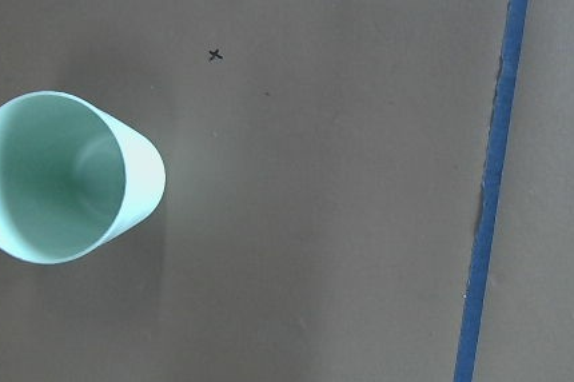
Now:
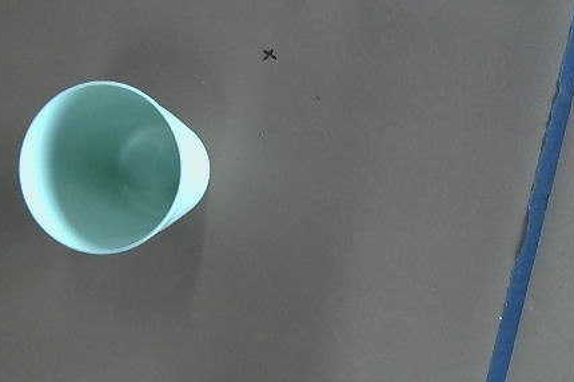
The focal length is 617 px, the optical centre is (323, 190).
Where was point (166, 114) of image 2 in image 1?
[108, 119]
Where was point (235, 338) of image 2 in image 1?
[205, 339]
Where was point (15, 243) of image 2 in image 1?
out of view
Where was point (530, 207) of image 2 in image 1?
[484, 184]
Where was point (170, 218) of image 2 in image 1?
[121, 222]
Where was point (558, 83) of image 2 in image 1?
[501, 59]
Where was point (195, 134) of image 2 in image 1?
[146, 138]
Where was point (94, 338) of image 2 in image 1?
[64, 351]
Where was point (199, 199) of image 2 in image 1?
[157, 203]
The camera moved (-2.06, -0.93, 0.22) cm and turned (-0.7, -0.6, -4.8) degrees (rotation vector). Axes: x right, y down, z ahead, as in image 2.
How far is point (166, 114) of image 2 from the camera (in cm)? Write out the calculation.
In image 1: (108, 119)
Lens distortion: small
Without the rotation = (108, 119) rotated by (0.7, 0.6, 4.8) degrees = (122, 94)
Parallax in x = 122 - 166 = -44 px
Pixels from centre = 122 - 323 = -201 px
Depth = (focal length × move right - pixels from centre × move ahead) / parallax = (617 × (-2.06) - (-201) × 0.22) / (-44) = (-1271.02 - (-44.22)) / (-44) = -1226.8 / (-44) = 27.9 cm
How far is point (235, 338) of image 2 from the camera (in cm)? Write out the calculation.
In image 1: (205, 339)
Lens distortion: small
Without the rotation = (205, 339) rotated by (0.7, 0.6, 4.8) degrees = (200, 321)
Parallax in x = 200 - 235 = -35 px
Pixels from centre = 200 - 323 = -123 px
Depth = (focal length × move right - pixels from centre × move ahead) / parallax = (617 × (-2.06) - (-123) × 0.22) / (-35) = (-1271.02 - (-27.06)) / (-35) = -1243.96 / (-35) = 35.5 cm
